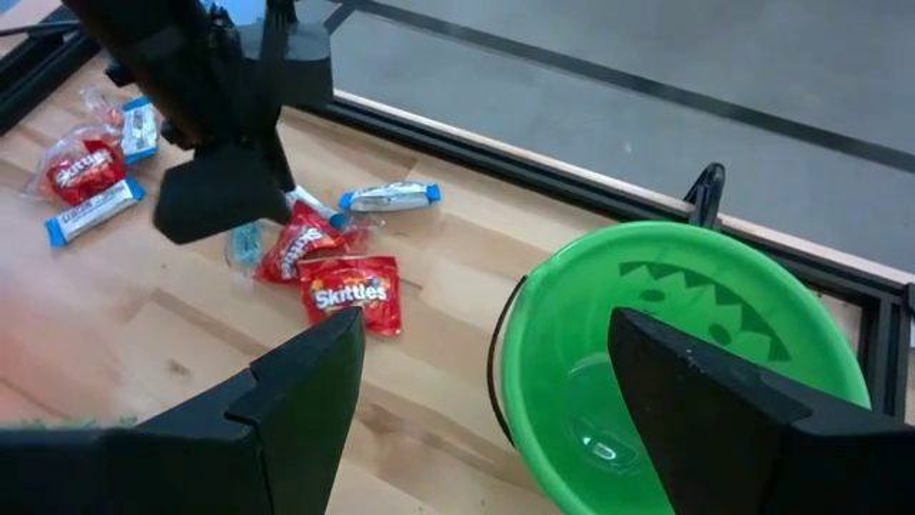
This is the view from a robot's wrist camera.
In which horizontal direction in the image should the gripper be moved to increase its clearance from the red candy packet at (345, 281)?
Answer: Right.
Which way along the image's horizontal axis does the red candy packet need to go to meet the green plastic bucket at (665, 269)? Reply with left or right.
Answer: Right.
